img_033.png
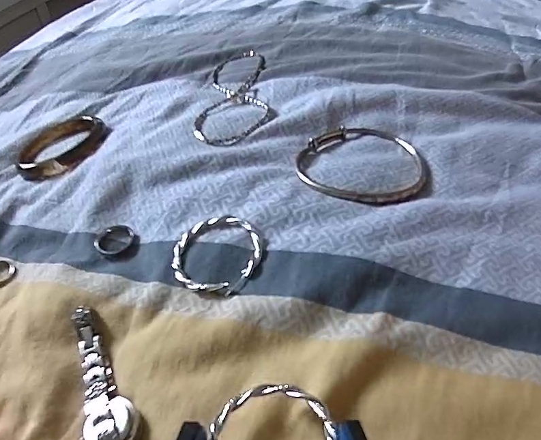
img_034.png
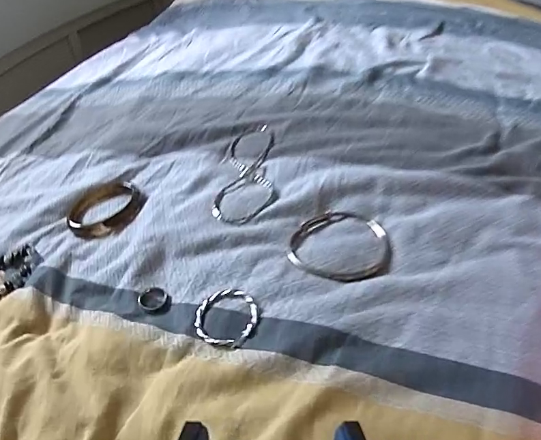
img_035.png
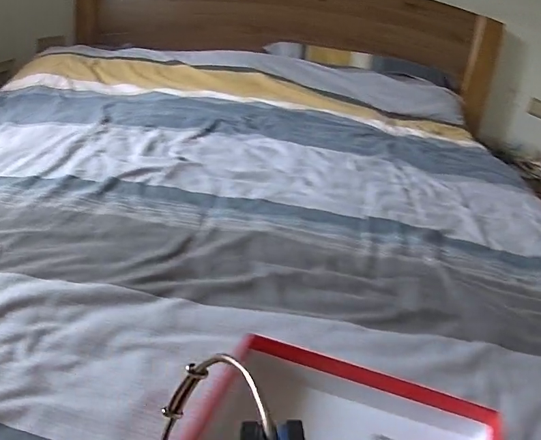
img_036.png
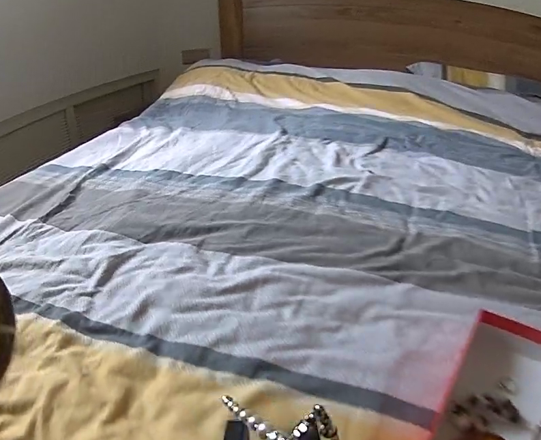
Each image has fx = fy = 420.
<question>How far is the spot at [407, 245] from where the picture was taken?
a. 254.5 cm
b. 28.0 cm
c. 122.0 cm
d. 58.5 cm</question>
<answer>d. 58.5 cm</answer>
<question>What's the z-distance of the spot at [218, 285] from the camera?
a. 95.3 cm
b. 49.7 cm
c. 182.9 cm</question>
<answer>b. 49.7 cm</answer>
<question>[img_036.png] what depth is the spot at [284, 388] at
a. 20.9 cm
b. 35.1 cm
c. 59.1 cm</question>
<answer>b. 35.1 cm</answer>
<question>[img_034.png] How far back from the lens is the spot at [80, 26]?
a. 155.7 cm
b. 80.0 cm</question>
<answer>a. 155.7 cm</answer>
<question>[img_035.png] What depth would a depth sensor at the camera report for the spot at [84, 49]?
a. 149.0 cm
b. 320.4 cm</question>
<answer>a. 149.0 cm</answer>
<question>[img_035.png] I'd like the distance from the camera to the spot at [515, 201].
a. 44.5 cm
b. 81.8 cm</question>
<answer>b. 81.8 cm</answer>
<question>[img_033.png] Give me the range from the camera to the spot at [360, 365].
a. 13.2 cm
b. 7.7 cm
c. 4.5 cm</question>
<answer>a. 13.2 cm</answer>
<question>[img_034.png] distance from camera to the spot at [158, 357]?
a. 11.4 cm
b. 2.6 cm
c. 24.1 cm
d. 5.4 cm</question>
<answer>c. 24.1 cm</answer>
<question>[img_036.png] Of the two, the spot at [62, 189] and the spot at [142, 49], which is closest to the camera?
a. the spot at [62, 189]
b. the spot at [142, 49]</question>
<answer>a. the spot at [62, 189]</answer>
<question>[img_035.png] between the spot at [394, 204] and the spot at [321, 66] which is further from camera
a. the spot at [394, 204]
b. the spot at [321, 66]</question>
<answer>b. the spot at [321, 66]</answer>
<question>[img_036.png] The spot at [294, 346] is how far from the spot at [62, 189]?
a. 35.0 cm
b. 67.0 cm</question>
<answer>b. 67.0 cm</answer>
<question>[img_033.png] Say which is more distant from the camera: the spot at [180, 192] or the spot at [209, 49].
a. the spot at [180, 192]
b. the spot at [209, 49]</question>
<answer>b. the spot at [209, 49]</answer>
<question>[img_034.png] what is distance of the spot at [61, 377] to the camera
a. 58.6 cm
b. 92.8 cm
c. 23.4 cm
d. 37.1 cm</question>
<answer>c. 23.4 cm</answer>
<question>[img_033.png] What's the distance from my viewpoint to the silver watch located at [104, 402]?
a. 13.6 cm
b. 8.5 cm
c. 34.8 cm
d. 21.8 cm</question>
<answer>a. 13.6 cm</answer>
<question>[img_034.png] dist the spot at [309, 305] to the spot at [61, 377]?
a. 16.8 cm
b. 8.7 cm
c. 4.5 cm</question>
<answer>a. 16.8 cm</answer>
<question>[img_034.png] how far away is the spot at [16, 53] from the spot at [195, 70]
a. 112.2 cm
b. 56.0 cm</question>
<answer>a. 112.2 cm</answer>
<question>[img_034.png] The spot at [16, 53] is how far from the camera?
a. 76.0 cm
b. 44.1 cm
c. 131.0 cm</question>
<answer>c. 131.0 cm</answer>
